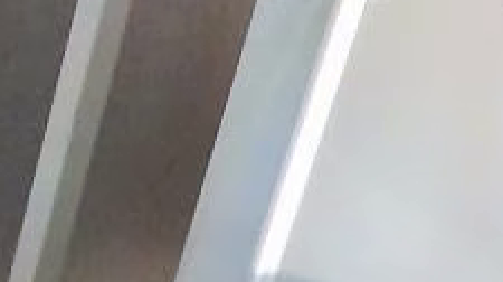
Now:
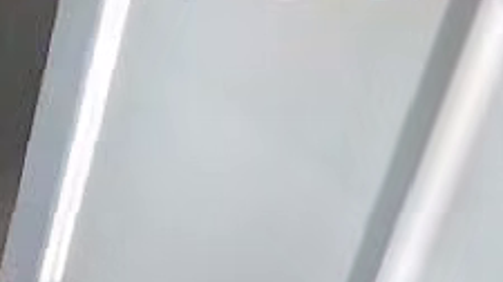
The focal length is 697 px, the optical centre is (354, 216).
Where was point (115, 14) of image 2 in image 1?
[312, 112]
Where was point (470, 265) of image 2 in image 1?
out of view
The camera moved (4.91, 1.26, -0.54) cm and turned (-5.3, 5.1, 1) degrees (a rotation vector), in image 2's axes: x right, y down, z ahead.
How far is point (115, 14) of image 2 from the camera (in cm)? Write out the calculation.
In image 1: (312, 112)
Lens distortion: small
Corrected for the turn = (312, 112) rotated by (5.3, -5.1, -1) degrees = (245, 45)
Shift in x = 245 - 115 = 130 px
Pixels from centre = 245 - 354 = -109 px
Depth = (focal length * move right - pixels from centre * move ahead) / shift = (697 * 4.91 - (-109) * (-0.54)) / 130 = (3422.27 - 58.86) / 130 = 3363.41 / 130 = 25.9 cm
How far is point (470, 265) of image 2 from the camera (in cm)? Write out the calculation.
In image 1: out of view, so can't triangulate
Depth by eye ~ 23.3 cm
